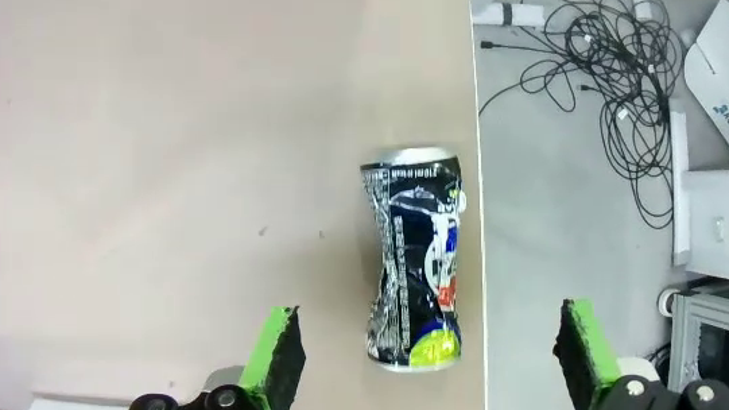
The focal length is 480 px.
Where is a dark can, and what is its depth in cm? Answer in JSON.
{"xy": [415, 259], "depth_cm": 23.7}
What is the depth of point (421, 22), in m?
0.285
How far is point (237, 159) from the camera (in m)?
0.263
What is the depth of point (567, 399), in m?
1.223
